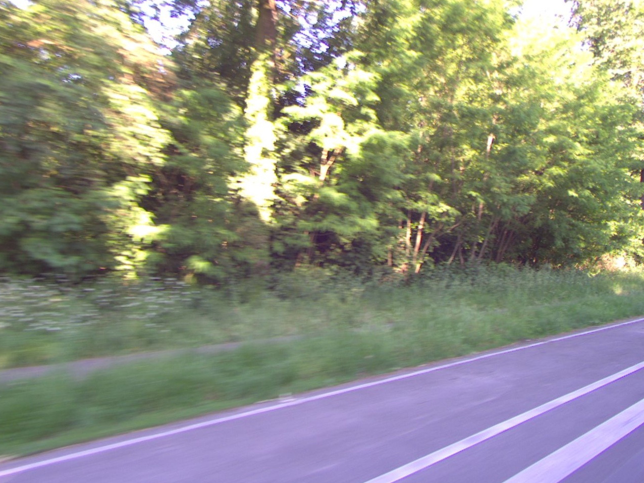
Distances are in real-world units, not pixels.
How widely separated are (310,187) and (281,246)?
1.95 meters

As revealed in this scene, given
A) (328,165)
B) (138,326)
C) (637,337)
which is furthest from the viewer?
(328,165)

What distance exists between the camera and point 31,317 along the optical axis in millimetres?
7714

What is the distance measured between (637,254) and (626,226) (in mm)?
7848

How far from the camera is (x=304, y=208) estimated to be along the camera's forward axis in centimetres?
1629

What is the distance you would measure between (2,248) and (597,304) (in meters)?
15.5

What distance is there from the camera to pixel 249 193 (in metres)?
15.6

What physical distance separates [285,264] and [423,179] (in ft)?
23.7

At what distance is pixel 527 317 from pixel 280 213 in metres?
9.52

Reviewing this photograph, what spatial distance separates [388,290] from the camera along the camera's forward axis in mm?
15310

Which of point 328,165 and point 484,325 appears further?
point 328,165

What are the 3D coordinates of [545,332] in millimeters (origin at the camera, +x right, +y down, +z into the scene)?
(4633, 1840, 10731)

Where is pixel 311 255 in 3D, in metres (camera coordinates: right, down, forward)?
(-0.40, 0.45, 17.27)

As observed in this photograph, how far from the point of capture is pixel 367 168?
14673 mm

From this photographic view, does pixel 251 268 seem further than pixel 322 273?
No

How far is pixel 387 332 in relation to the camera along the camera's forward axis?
7885 mm

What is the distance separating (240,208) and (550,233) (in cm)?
1784

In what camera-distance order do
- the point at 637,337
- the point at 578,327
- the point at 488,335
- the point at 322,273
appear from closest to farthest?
the point at 488,335
the point at 637,337
the point at 578,327
the point at 322,273

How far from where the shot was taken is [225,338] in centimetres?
953

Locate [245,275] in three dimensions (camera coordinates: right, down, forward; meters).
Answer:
(-2.24, 0.95, 14.43)

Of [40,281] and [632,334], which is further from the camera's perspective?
[632,334]

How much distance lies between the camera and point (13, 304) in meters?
8.54

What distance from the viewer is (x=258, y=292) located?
1389 centimetres
